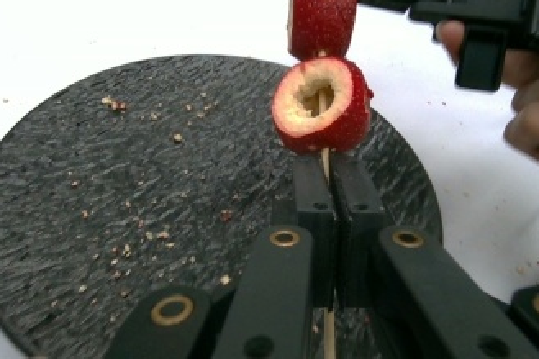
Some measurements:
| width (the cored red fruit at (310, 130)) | 0.027 meters |
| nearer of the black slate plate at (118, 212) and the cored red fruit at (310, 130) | the cored red fruit |
